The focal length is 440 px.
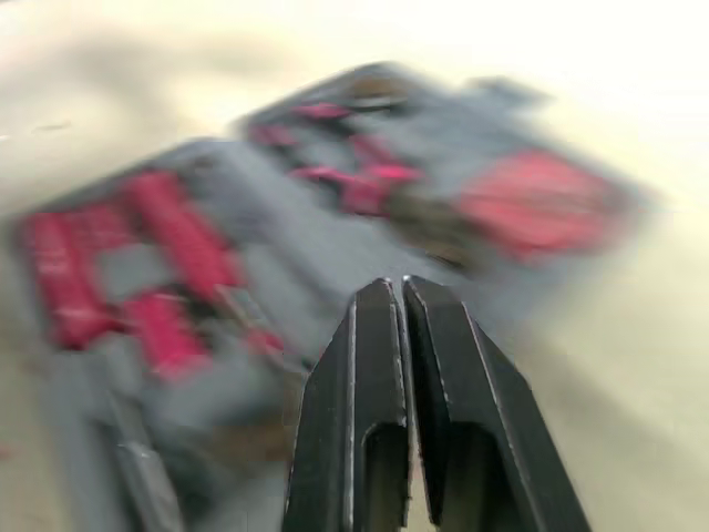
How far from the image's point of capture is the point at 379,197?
21.2cm

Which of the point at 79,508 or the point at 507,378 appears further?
the point at 79,508

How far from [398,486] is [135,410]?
126 mm

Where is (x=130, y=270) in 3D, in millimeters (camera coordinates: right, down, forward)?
(-99, 3, 192)

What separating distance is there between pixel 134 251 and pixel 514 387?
0.19m

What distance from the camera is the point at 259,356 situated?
0.16 metres

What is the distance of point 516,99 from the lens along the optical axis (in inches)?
11.21

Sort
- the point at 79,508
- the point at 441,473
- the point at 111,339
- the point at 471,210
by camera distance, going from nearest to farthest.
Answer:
the point at 441,473, the point at 79,508, the point at 111,339, the point at 471,210

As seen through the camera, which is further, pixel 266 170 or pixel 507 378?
pixel 266 170

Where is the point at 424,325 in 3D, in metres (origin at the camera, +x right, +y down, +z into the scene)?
(0.012, 0.010, 0.073)

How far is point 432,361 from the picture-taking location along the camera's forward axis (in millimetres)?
66

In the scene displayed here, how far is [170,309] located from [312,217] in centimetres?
7.4

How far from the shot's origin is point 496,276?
0.18 m

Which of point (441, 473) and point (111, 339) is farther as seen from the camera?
point (111, 339)

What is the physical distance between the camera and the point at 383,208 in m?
0.20

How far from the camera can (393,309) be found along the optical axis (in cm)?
7.7

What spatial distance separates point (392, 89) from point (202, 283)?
7.50 inches

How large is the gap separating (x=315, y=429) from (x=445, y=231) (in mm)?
149

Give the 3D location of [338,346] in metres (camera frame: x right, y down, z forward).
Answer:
(-0.003, 0.013, 0.070)

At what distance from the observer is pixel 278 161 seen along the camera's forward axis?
23.9 cm

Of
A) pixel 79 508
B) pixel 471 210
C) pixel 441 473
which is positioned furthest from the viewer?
pixel 471 210

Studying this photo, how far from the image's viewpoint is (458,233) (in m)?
0.20

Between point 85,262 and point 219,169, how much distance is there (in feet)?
0.27
